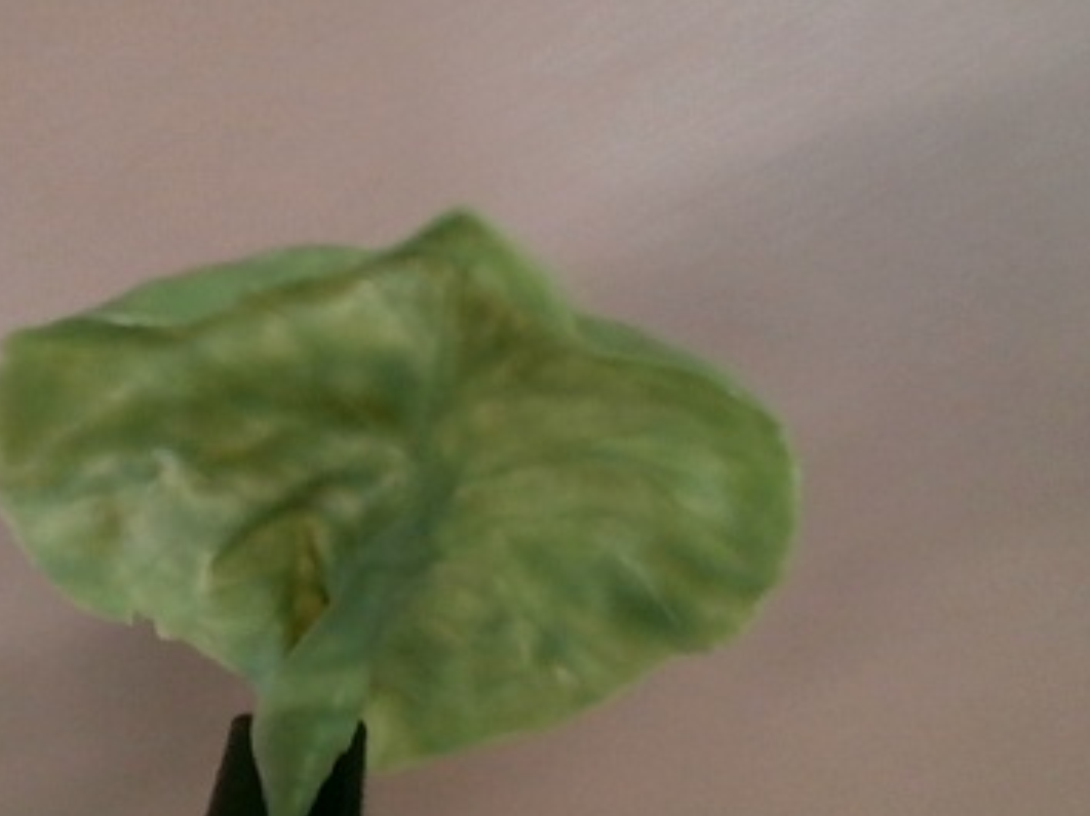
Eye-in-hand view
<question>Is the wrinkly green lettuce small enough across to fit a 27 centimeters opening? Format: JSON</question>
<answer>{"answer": true}</answer>
